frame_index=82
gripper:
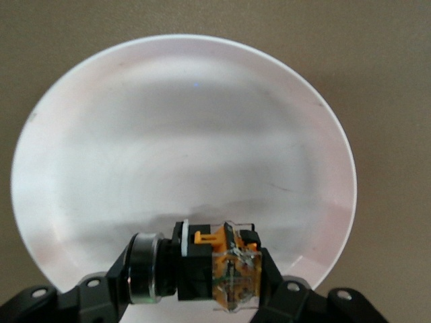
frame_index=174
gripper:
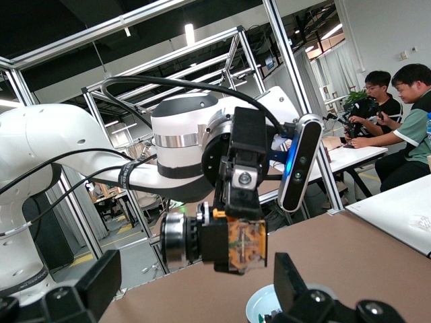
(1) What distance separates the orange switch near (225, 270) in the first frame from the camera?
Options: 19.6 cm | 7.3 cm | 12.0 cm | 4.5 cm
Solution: 12.0 cm
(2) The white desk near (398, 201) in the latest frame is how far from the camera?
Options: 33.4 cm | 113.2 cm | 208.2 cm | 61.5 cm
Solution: 113.2 cm
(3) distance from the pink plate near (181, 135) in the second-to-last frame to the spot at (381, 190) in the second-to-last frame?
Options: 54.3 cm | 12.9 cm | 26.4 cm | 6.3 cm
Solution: 12.9 cm
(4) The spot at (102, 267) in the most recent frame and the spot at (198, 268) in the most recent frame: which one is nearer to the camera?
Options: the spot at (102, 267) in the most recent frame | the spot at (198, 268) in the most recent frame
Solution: the spot at (102, 267) in the most recent frame
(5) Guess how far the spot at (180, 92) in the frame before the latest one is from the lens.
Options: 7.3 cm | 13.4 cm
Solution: 13.4 cm
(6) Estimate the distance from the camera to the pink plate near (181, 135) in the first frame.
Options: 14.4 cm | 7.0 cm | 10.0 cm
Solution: 14.4 cm
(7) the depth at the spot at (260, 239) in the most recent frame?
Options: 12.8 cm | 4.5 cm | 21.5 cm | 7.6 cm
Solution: 21.5 cm
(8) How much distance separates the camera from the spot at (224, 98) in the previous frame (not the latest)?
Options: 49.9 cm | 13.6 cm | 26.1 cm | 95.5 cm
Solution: 13.6 cm
